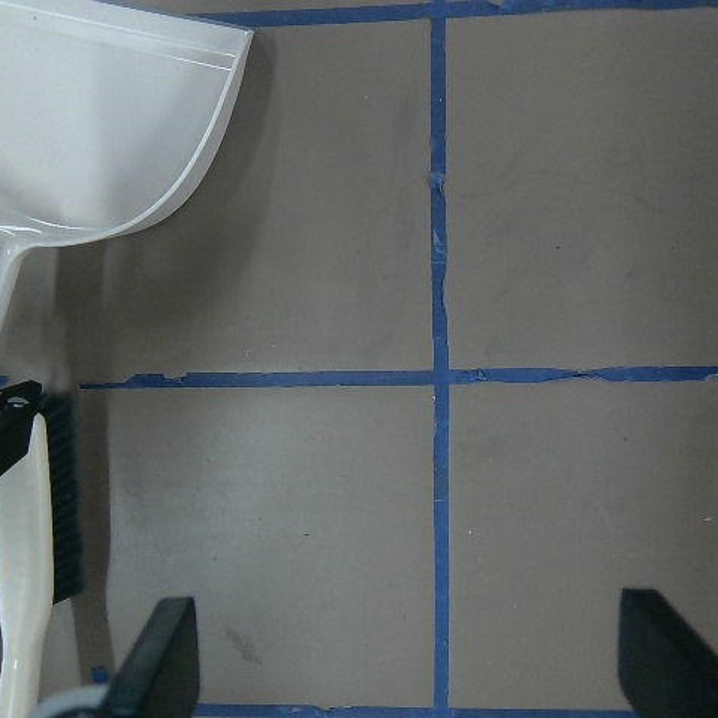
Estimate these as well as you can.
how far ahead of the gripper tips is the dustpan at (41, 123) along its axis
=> 32.8 centimeters
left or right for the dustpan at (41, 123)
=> Left
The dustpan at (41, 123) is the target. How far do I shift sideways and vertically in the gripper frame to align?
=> Left by 22.2 centimeters; up by 18.1 centimeters
